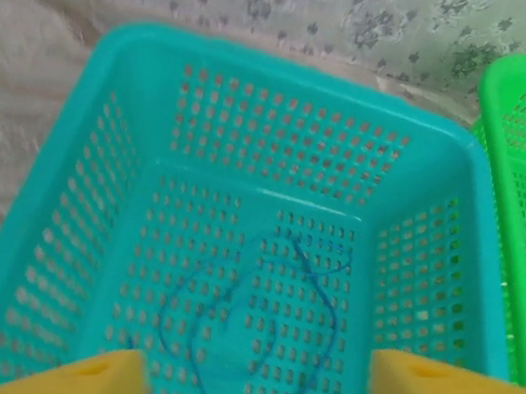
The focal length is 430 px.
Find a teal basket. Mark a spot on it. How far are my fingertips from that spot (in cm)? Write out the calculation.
Where the fingertips would meet: pixel (256, 373), depth ≈ 9.3 cm
Teal basket: pixel (232, 205), depth ≈ 33.9 cm
Ahead = object depth − fingertip depth = 33.9 − 9.3 = 24.6 cm
Right of the fingertips ≈ -1.6 cm
Down from the fingertips ≈ -4.2 cm
Total distance = √(ahead² + right² + down²) = √(24.6² + (-1.6)² + (-4.2)²) = 25.0 cm
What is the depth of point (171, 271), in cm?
30.6
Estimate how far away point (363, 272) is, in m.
0.339
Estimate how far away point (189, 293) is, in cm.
30.2
